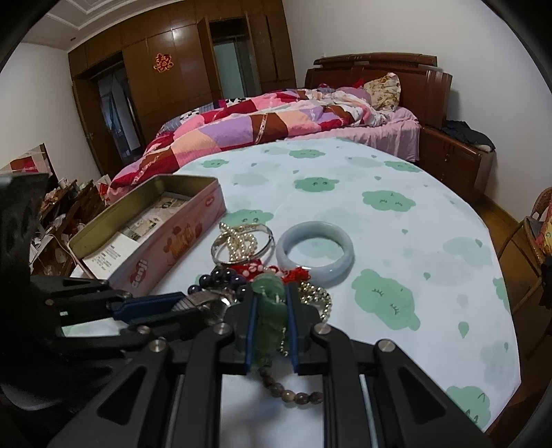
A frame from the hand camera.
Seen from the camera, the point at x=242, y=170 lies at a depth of 377 millimetres.
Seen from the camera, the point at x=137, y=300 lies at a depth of 119 millimetres.
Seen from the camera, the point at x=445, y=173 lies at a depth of 1031 millimetres.
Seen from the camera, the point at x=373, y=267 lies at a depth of 173 millimetres.
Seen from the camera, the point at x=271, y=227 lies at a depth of 244 millimetres.
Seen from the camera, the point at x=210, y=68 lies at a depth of 2323 millimetres.
